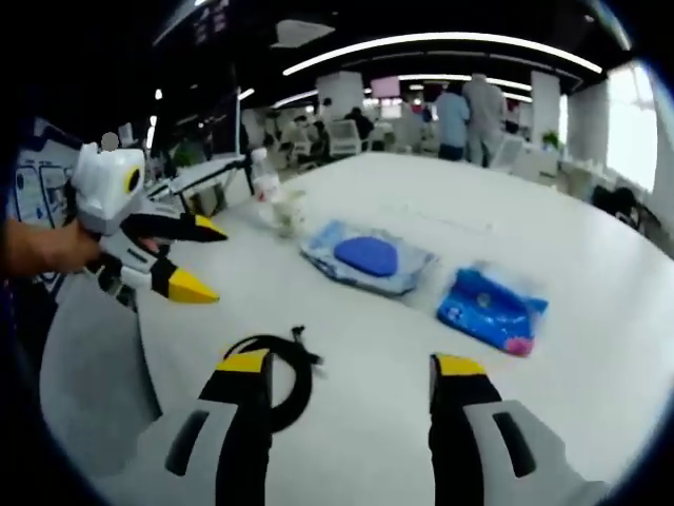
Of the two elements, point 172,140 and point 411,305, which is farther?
point 172,140

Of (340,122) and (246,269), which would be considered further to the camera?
(340,122)

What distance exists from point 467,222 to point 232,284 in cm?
46.1

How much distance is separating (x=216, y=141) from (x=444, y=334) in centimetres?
97.5

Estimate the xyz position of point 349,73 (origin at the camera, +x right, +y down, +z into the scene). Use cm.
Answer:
(5.8, -415.5, 380.7)

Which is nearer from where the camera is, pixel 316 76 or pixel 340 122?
pixel 340 122

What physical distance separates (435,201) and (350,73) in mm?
5203

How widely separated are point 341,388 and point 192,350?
206 mm

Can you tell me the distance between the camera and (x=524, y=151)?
177.0 centimetres

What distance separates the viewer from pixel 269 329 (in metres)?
0.256

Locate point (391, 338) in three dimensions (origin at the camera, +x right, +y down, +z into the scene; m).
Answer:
(0.049, 0.090, 0.230)

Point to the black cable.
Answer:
(276, 371)

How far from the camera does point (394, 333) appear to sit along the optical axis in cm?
23.6

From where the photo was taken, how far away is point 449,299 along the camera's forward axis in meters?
0.247

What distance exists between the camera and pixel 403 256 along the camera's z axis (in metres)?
0.328

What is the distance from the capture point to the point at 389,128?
308.8cm

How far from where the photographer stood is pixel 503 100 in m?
1.532

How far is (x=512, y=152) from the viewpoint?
1.334 metres
